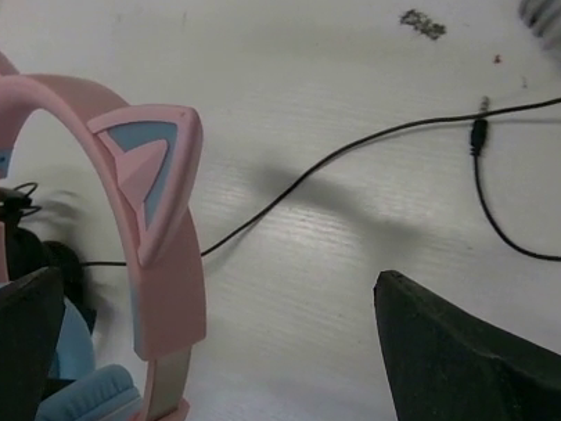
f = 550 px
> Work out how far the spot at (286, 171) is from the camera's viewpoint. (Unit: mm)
358 mm
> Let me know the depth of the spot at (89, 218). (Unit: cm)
41.7 cm
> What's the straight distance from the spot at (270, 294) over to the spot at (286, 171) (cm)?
8.1 cm
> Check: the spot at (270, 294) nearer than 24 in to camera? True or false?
True
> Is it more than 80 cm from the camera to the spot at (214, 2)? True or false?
False
